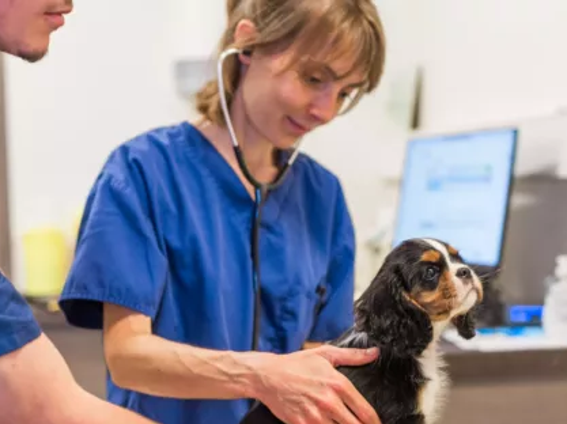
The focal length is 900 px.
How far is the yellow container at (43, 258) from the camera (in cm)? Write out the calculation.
Edges: (46, 227), (46, 297)
Actual size ≈ 23.9 cm
Apparent size = 297 − 227 = 70 px
Distance = focal length × actual size ÷ apparent size = 900 × 23.9 ÷ 70 = 307.3 cm
